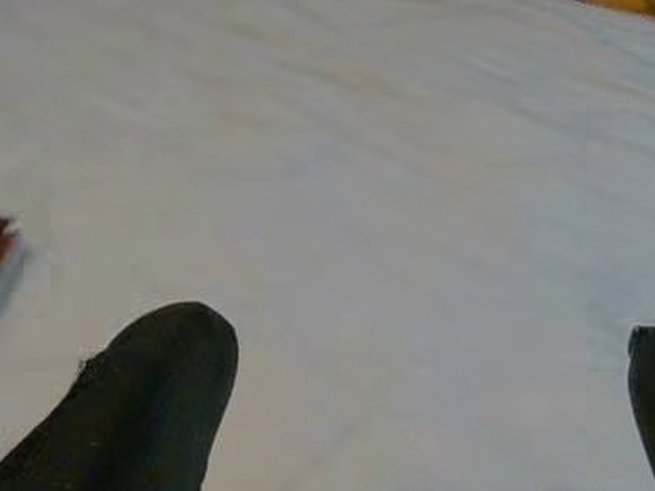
Farther one, pixel (372, 208) or pixel (108, 389)? Tell me briefly. -> It's pixel (372, 208).
I need to know if pixel (349, 56) is closer than 78 centimetres to the camera. Yes or no? -> Yes
Can you tell how far pixel (469, 386) is from the camera in cm? Tell me briefly. -> Its depth is about 32.6 centimetres.
Estimate the true distance between pixel (372, 208) and pixel (613, 2). [cm] Tell me briefly. -> Around 40.8 centimetres, point to point.
need distance pixel (12, 356) to pixel (469, 386)
[cm] Tell me briefly. -> It comes to 23.5 centimetres.
closer to camera: pixel (12, 356) or pixel (613, 2)? Tell me briefly. -> Pixel (12, 356) is nearer the lens.
Work out how far pixel (647, 146) is from the camera's viewpoint. [cm] Tell me briefly. -> I'd say 47.6 centimetres.
